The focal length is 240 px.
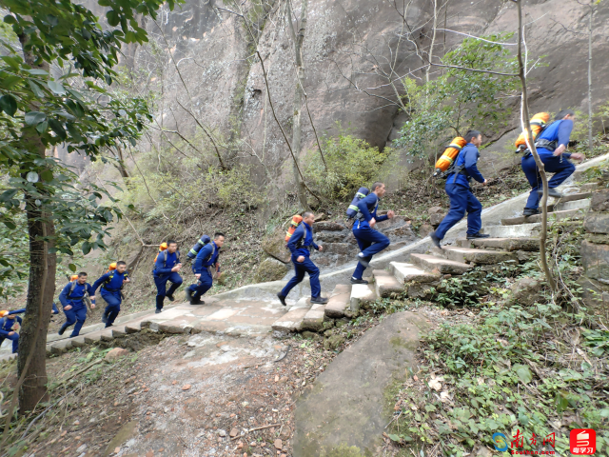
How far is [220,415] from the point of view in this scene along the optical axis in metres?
2.28

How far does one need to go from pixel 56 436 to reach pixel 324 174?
23.7 feet

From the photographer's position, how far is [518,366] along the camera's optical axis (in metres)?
1.82

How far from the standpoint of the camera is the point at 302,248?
179 inches

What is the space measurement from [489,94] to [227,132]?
1034 centimetres

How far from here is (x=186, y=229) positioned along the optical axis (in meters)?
10.4

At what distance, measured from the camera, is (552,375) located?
173 centimetres

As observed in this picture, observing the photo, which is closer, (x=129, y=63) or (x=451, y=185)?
(x=451, y=185)

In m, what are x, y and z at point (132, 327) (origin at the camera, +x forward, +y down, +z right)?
(4.68, 1.96, -3.41)

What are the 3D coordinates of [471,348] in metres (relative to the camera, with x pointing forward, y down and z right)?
(2.02, 1.03, 1.43)

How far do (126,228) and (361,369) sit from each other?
13.2m

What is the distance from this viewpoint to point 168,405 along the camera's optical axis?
8.27 ft

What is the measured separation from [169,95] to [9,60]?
16292 mm

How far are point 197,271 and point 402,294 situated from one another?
455 centimetres

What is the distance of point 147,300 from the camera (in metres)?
9.03

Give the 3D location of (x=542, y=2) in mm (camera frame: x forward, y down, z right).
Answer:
(7668, -7368, 7771)

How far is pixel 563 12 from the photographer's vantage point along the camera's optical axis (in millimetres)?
7219

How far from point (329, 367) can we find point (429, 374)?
0.95 meters

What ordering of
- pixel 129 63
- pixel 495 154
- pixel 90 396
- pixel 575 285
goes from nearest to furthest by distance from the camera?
1. pixel 575 285
2. pixel 90 396
3. pixel 495 154
4. pixel 129 63

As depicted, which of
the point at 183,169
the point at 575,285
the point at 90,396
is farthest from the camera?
the point at 183,169

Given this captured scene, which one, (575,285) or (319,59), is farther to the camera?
(319,59)

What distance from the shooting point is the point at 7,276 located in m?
2.29

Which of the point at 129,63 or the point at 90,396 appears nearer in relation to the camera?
the point at 90,396
